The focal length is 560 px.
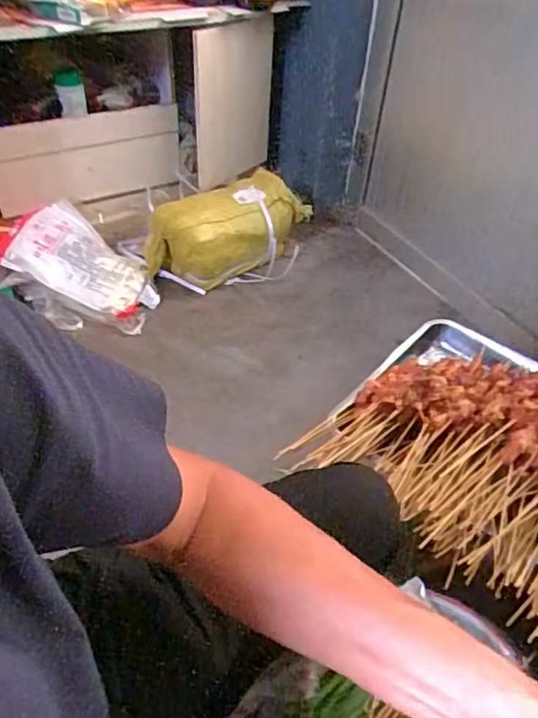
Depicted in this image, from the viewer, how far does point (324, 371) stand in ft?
4.126

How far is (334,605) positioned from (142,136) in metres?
1.241

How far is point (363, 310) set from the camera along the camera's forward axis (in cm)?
142.3

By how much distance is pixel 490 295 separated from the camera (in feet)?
4.449

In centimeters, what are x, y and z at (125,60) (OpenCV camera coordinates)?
(-30.4, -63.3, 121.2)

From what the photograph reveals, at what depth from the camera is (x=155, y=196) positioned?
1461 millimetres

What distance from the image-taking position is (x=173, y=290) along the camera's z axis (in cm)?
137.6

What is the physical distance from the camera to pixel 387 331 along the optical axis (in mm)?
1360

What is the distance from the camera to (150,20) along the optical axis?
1.129m

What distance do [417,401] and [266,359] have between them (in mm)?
565

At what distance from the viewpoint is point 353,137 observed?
1.630 m

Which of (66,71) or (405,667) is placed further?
(66,71)

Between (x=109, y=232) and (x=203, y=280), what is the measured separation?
0.273 m

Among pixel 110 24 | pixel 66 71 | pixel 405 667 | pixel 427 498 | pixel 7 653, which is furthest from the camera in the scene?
pixel 66 71

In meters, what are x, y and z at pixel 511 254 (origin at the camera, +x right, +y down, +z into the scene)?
(0.577, -0.248, 1.324)

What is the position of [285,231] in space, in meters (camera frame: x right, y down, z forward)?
(0.047, -0.347, 1.535)

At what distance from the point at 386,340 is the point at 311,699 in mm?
901

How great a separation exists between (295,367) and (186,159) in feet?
1.935

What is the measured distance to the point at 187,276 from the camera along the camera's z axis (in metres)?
1.370

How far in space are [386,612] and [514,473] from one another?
0.379 meters

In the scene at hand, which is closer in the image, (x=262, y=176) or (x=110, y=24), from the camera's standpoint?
(x=110, y=24)

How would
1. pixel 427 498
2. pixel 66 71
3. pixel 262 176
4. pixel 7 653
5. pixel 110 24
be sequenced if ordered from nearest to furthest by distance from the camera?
pixel 7 653 < pixel 427 498 < pixel 110 24 < pixel 66 71 < pixel 262 176
